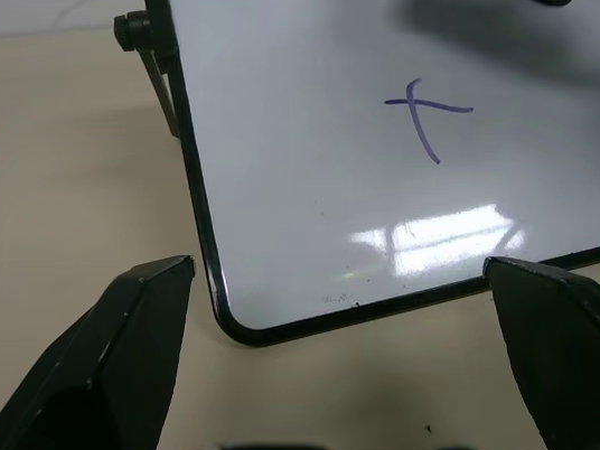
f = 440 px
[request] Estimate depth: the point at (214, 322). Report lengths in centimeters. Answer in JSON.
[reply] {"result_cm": 15.2}
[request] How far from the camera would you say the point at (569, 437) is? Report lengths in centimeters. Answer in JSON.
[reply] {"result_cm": 7.2}
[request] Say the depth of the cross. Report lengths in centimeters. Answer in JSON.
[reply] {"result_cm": 17.4}
